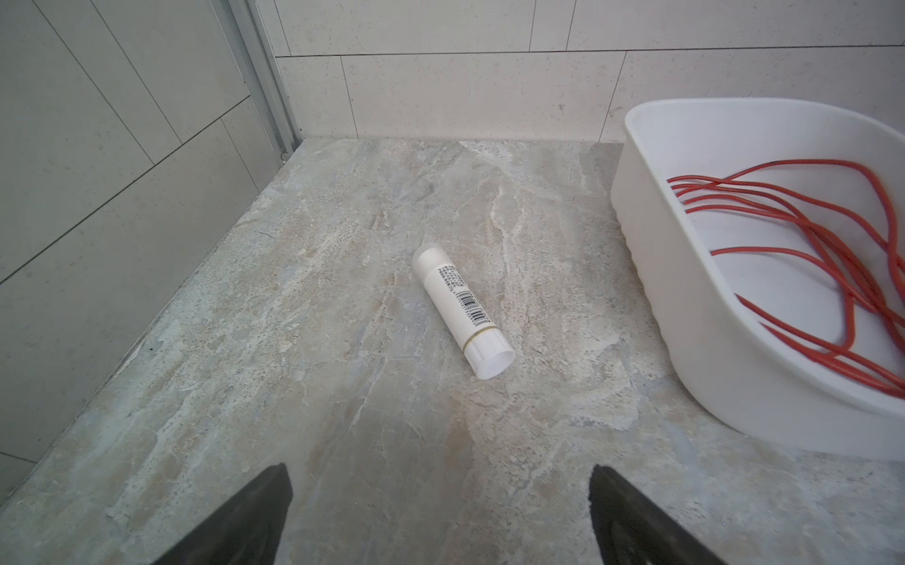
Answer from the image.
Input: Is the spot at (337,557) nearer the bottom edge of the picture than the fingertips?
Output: Yes.
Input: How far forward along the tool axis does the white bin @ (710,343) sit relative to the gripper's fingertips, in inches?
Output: 2.2 in.
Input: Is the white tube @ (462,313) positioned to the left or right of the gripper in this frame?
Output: Right.
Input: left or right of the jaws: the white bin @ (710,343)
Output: Right.
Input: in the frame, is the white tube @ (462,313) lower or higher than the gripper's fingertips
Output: Higher.
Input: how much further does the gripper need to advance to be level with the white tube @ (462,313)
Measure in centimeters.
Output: 10.0 cm.
